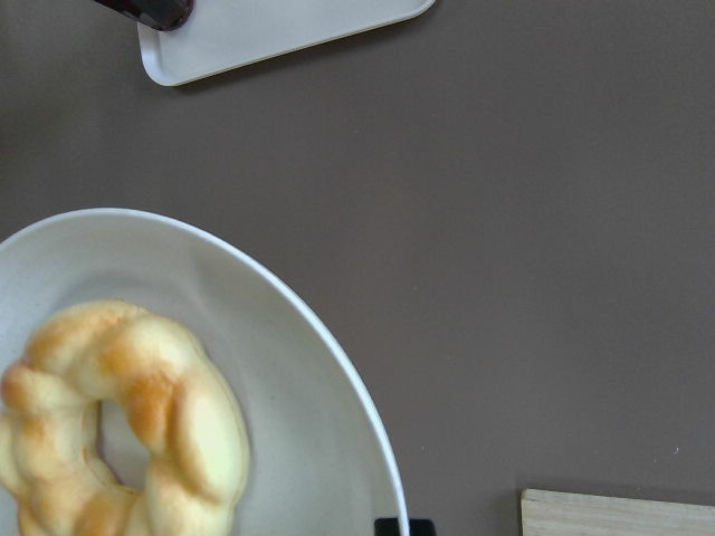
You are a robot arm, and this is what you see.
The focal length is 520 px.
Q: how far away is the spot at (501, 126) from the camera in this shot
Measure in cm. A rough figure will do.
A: ~41cm
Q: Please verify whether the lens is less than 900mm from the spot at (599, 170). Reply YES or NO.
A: YES
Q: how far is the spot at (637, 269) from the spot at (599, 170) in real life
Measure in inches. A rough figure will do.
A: ~3in
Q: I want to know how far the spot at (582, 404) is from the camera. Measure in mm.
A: ~401mm
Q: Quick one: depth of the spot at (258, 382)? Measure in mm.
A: ~178mm
